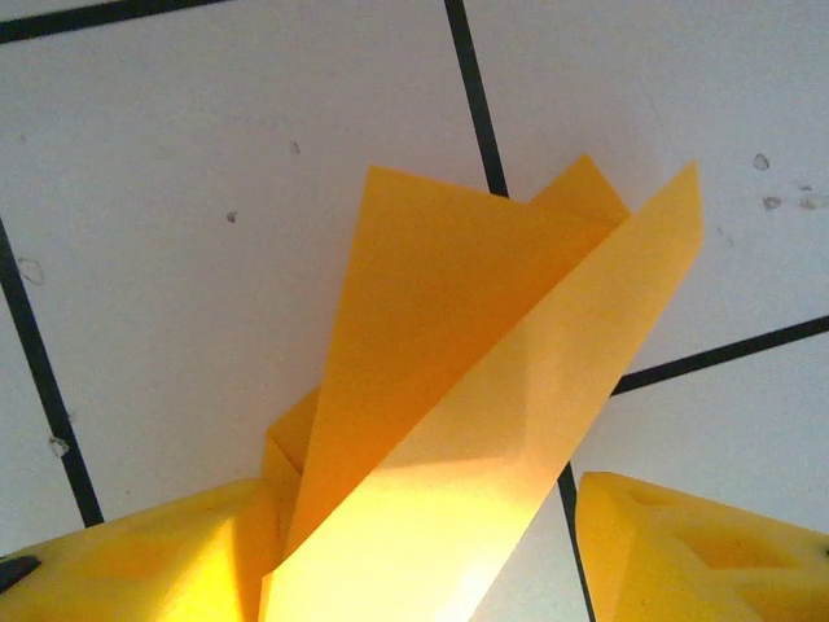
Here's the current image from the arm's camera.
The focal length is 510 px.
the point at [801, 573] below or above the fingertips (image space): below
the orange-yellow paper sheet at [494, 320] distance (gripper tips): 4 centimetres
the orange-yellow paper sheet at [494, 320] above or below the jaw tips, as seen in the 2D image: above
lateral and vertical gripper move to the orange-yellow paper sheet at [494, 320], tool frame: right 1 centimetre / up 3 centimetres
